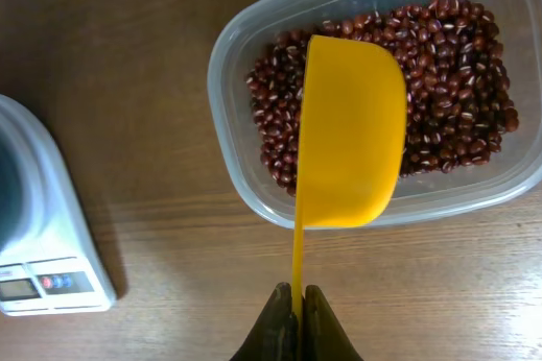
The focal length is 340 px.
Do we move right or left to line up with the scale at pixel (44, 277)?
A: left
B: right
A: left
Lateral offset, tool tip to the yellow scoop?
Right 1.6cm
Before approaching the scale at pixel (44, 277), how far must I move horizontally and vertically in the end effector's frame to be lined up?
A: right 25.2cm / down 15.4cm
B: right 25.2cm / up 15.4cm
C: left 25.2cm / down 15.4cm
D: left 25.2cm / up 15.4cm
C: left 25.2cm / down 15.4cm
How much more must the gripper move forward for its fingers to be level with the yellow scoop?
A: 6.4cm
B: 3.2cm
B: 3.2cm
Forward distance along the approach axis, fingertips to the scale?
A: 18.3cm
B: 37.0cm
A: 18.3cm
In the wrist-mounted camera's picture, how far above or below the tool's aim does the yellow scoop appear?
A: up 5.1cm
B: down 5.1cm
A: up 5.1cm
